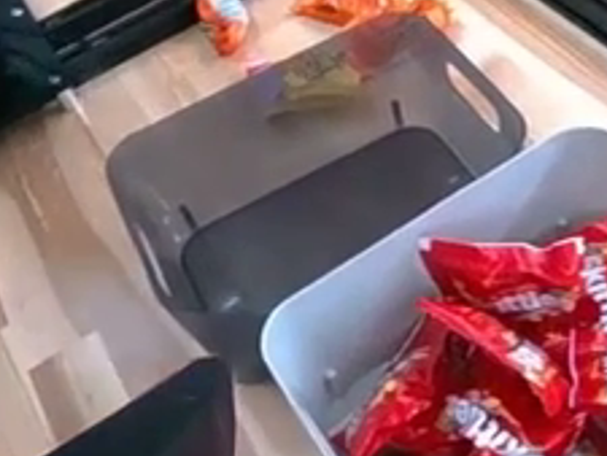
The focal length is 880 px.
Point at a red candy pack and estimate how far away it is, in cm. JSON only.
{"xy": [462, 319], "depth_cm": 37.5}
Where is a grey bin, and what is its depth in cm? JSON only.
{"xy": [257, 190], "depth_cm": 54.6}
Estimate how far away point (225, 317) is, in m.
0.406
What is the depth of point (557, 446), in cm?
35.4
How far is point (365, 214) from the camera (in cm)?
51.8
